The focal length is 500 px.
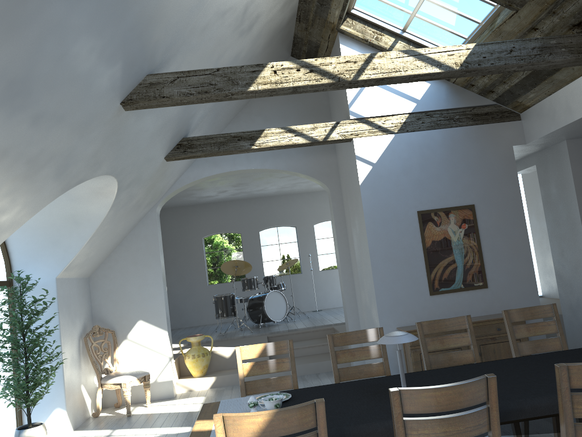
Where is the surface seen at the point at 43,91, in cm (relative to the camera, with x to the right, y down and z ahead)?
(-158, -81, 322)

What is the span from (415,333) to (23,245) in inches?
184

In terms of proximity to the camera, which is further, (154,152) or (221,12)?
(154,152)

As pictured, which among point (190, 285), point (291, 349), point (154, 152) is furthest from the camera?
point (190, 285)

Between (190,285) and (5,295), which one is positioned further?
(190,285)

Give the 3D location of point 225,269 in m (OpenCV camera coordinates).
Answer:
(-1.30, 1.01, 10.01)

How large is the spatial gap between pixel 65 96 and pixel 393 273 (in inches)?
164

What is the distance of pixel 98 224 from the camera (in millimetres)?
5930

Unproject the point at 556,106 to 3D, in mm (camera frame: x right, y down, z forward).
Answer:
(3028, -1273, 5744)

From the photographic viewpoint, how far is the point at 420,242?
6.22m

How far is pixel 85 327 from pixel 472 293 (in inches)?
199

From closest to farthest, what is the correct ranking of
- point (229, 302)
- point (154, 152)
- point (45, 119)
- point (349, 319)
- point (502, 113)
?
point (45, 119), point (154, 152), point (502, 113), point (349, 319), point (229, 302)

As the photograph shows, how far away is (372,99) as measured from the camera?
639cm

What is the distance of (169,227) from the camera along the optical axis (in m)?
12.4

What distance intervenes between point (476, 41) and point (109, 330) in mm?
5971

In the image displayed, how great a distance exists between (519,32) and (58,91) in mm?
4287

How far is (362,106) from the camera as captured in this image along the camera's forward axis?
6.37 m

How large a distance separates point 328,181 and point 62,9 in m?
5.10

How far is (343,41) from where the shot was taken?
645cm

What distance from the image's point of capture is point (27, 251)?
5948 millimetres

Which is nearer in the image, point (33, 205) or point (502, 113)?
point (33, 205)

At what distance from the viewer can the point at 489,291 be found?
20.4 ft

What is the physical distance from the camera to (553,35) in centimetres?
487
